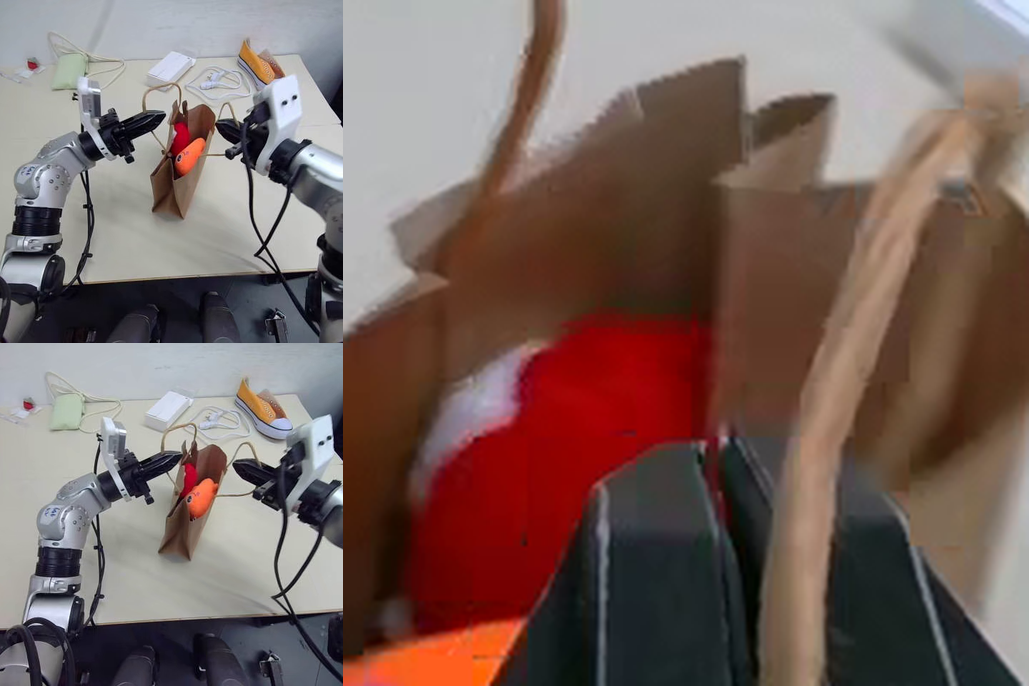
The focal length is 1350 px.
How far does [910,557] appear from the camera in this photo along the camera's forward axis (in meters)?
0.075

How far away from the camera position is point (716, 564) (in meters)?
0.072

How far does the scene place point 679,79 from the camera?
28.1cm

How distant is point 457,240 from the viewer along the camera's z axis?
0.261m

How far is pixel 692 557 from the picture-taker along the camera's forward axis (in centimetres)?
7.2

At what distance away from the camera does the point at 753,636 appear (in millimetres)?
70

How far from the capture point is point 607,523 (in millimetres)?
77

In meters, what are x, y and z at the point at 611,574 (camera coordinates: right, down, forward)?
(-0.004, 0.012, 0.071)

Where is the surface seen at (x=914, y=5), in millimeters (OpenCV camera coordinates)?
(95, -141, 573)

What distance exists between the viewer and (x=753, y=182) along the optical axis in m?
0.260

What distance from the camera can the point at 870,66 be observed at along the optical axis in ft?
1.857
